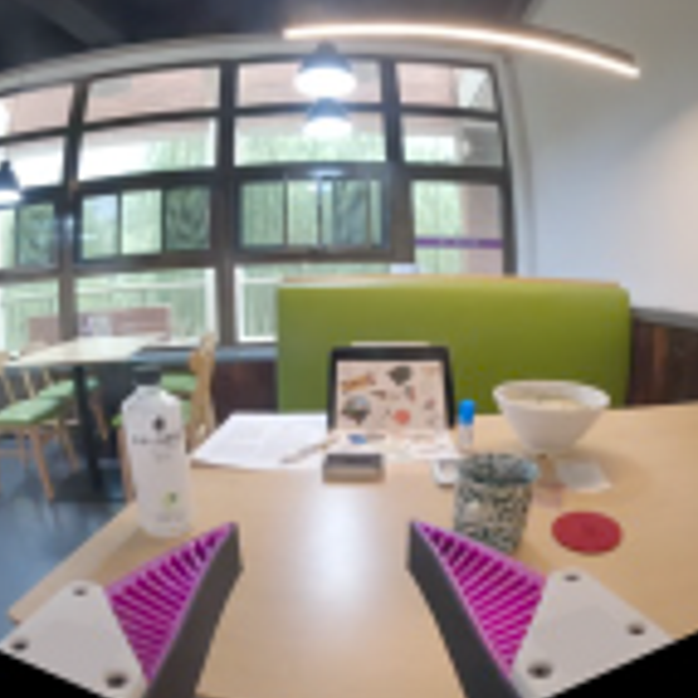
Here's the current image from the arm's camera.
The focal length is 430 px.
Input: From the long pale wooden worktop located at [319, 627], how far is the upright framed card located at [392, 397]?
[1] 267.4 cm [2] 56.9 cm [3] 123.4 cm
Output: [2] 56.9 cm
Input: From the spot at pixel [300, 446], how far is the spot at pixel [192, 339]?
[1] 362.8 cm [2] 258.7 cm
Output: [2] 258.7 cm
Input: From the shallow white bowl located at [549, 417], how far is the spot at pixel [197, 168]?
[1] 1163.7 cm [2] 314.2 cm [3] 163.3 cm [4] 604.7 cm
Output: [2] 314.2 cm
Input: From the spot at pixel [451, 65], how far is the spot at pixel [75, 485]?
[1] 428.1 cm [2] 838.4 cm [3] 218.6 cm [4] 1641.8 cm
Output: [1] 428.1 cm
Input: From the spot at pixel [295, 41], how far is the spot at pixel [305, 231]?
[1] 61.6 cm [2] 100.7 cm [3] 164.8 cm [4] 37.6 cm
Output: [3] 164.8 cm
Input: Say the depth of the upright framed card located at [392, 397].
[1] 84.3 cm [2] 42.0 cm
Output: [1] 84.3 cm
